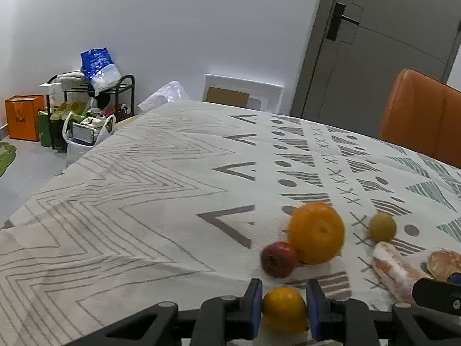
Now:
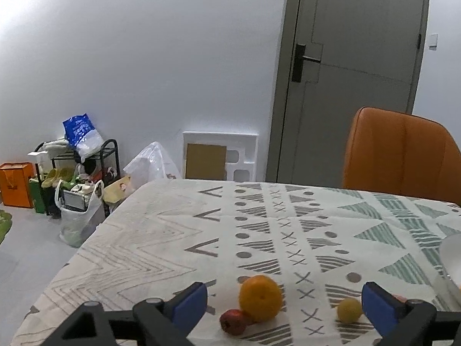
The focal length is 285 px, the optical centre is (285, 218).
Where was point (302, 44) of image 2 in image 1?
[342, 3]
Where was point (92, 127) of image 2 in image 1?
[110, 61]
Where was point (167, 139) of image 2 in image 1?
[187, 81]
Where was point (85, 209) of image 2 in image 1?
[93, 143]
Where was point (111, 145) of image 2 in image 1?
[128, 81]
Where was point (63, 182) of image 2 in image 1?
[73, 115]
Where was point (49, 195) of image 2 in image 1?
[57, 128]
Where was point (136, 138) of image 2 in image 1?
[153, 78]
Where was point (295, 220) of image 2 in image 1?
[341, 158]
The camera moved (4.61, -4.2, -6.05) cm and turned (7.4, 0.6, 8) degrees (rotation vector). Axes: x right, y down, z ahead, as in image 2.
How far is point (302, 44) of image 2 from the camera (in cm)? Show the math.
Match in image 1: (342, 3)
Lens distortion: too large to triangulate
Depth by eye ~ 141.7 cm
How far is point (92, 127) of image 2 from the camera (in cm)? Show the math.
Match in image 1: (110, 61)
Lens distortion: too large to triangulate
Depth by eye ~ 146.3 cm
